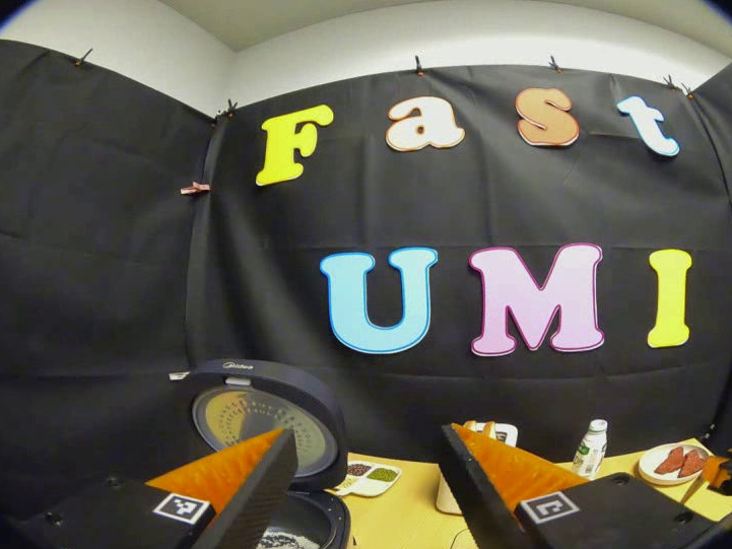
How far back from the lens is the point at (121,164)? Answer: 30.9 inches.
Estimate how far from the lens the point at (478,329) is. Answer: 30.6 inches.
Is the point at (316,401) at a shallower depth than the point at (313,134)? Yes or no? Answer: Yes.
